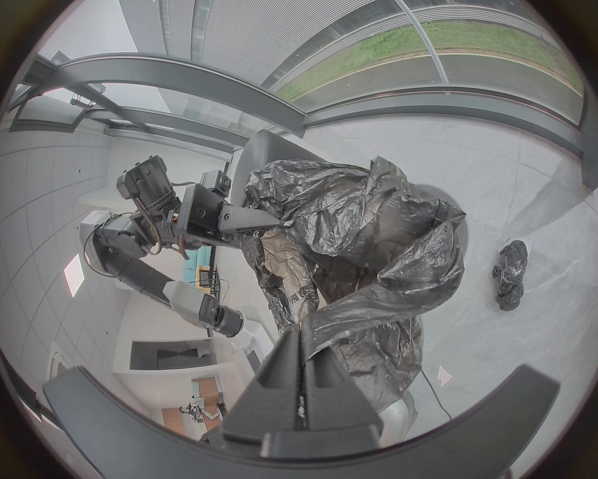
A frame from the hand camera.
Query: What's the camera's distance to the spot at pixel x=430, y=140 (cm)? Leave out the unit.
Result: 41
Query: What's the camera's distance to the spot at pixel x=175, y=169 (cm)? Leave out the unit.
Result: 267
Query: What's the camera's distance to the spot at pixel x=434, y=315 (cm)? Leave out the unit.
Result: 38
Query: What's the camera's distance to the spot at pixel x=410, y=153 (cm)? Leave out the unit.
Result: 47
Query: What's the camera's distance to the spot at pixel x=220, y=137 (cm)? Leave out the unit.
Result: 188
